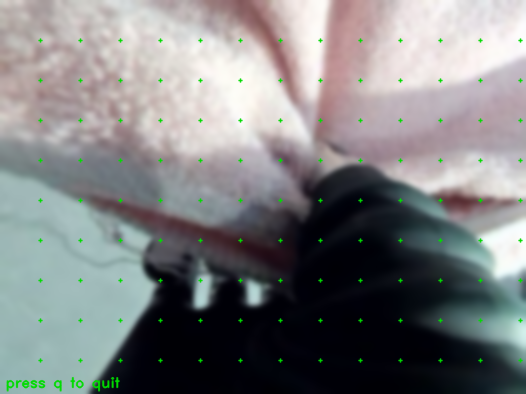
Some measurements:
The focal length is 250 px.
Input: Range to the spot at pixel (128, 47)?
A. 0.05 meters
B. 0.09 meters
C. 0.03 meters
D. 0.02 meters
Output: B. 0.09 meters
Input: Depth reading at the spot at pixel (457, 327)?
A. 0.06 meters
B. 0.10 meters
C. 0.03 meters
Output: C. 0.03 meters
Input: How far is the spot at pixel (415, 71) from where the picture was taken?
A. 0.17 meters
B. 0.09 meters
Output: B. 0.09 meters
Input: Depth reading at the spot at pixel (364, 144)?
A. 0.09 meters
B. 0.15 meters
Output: A. 0.09 meters
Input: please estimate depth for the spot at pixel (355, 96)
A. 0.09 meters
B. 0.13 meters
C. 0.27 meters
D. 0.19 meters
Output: A. 0.09 meters
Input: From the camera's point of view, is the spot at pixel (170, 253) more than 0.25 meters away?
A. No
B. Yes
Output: A. No
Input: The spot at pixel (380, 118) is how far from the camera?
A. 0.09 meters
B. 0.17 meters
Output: A. 0.09 meters
